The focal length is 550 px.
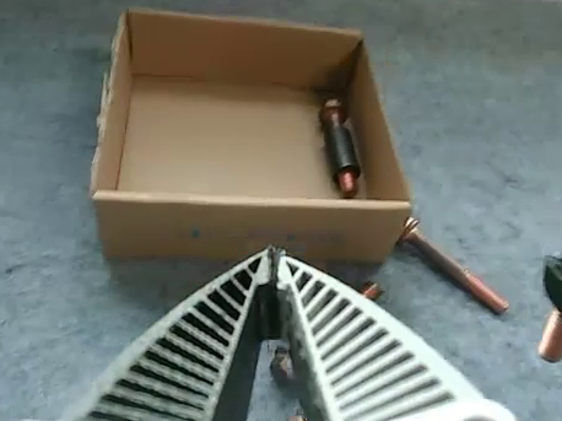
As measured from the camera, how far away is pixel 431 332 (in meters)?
0.283

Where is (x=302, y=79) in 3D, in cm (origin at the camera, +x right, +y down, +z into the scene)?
(1.5, -9.2, 38.3)

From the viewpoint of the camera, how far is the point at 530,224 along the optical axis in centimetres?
34.1

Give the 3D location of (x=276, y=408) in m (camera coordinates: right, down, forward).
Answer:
(-0.002, 0.087, 0.249)

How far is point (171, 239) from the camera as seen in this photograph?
0.276 metres

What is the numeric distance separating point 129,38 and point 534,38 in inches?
14.05

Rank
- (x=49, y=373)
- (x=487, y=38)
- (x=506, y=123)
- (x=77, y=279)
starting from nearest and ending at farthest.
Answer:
(x=49, y=373), (x=77, y=279), (x=506, y=123), (x=487, y=38)

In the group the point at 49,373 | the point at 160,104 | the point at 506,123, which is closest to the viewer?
the point at 49,373

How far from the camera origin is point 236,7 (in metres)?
0.441

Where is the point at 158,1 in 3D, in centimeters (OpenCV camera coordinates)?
(-9.5, -16.2, 42.9)

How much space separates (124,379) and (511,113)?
391mm

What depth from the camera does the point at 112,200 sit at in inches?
9.75

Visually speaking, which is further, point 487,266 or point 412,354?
point 487,266

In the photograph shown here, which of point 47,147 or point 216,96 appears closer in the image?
point 47,147

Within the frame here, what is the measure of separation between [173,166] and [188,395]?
246 millimetres

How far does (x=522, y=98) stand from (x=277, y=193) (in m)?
0.230

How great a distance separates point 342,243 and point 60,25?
0.259m

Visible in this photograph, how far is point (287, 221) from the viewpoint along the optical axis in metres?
0.269

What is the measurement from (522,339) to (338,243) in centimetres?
10.8

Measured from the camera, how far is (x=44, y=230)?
28.7 cm

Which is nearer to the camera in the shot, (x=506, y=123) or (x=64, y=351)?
(x=64, y=351)

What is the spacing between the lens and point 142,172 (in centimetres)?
31.7

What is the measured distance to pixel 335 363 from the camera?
0.093 metres
